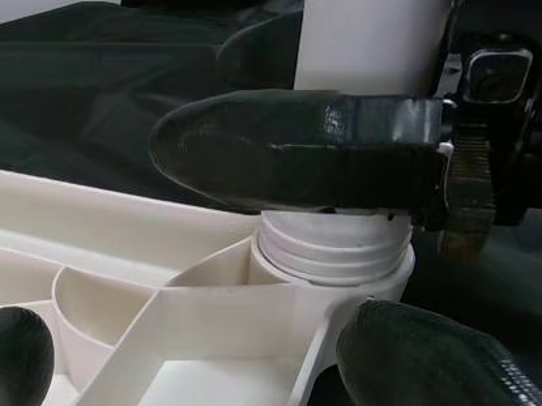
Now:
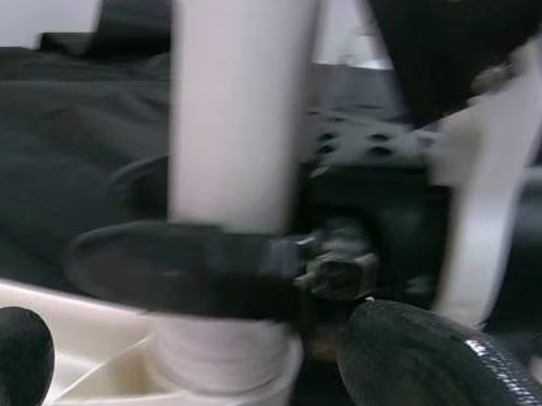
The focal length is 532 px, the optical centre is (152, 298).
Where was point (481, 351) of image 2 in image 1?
on the gripper
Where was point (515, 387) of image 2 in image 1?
on the gripper
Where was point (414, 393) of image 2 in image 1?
on the gripper
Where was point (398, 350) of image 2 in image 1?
on the gripper
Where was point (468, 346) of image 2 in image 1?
on the gripper
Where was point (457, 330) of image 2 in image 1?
on the gripper
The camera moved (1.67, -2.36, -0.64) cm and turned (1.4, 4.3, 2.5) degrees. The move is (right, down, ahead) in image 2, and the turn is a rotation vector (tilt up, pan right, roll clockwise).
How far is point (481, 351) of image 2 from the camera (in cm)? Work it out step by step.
Match in image 1: it moves with the camera, so can't triangulate
Depth: about 6.7 cm
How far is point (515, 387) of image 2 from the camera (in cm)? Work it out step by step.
Match in image 1: it moves with the camera, so can't triangulate
Depth: about 6.2 cm
